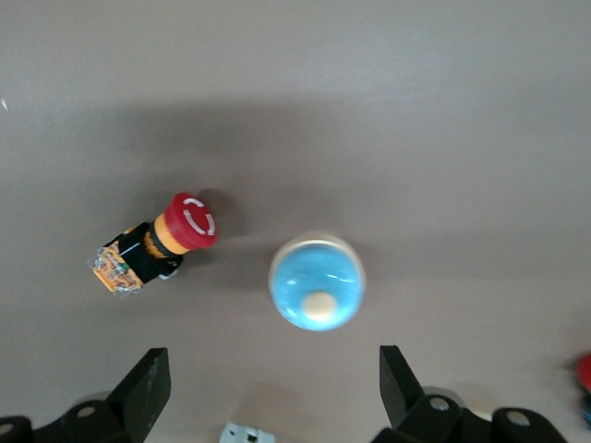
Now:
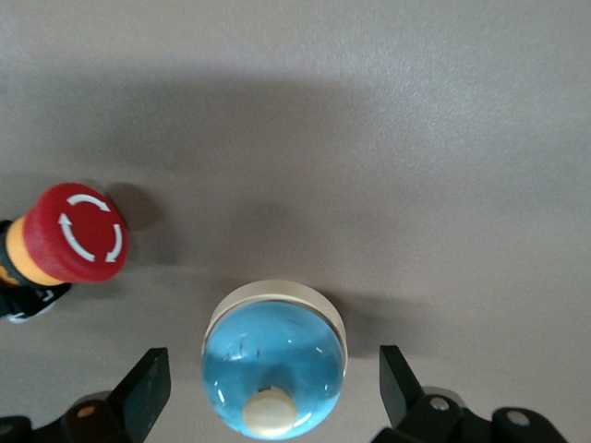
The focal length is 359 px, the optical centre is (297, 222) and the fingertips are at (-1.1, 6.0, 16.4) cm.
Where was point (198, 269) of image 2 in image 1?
[259, 236]
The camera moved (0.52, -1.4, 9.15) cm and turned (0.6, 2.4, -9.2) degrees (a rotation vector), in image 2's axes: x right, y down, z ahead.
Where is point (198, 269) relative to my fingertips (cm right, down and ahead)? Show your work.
Match in image 1: (259, 236)
Lens distortion: small
With the camera's turn undone = (259, 236) rotated by (-0.6, -2.4, 9.2) degrees = (242, 232)
Shift in x = 242 - 198 = 44 px
Pixels from centre = 242 - 297 = -55 px
Depth = (focal length * move right - pixels from centre * move ahead) / shift = (359 * 0.52 - (-55) * 9.15) / 44 = (186.68 - (-503.25)) / 44 = 689.93 / 44 = 15.7 cm
Right of the camera = (x - centre x) * depth / focal length = (198 - 297) * 15.7 / 359 = -4.3 cm
Down from the camera = (y - centre y) * depth / focal length = (269 - 222) * 15.7 / 359 = 2.1 cm
From the fingertips = (right, down, depth) - fingertips = (-4.3, 2.1, 15.7) - (-1.1, 6.0, 16.4) = (-3.2, -3.9, -0.7) cm
Between the fingers? no
